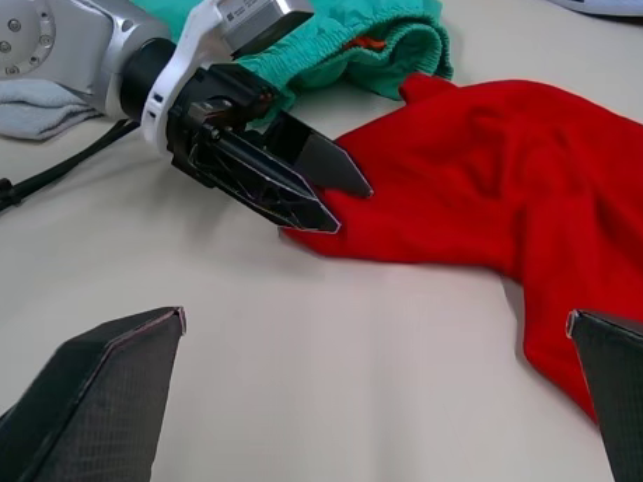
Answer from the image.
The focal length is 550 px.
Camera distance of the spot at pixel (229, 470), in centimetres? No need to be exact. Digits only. 20
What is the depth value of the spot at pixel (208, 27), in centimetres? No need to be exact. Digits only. 27
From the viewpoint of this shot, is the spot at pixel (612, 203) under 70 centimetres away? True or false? true
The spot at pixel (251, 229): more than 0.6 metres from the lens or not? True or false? false
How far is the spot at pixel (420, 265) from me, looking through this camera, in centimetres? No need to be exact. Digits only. 29
